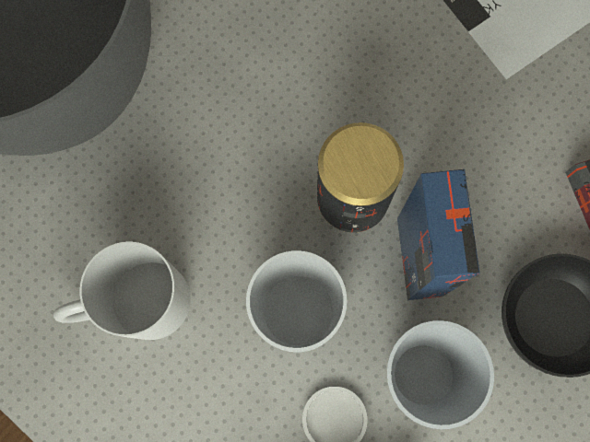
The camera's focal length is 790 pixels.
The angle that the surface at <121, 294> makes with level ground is 0 degrees.
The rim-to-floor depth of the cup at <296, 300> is 0.094 m.
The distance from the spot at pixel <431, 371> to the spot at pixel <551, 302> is 0.123 m.
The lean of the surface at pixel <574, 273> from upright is 42 degrees.
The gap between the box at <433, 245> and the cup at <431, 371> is 0.026 m.
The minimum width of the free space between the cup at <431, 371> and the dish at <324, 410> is 0.029 m.
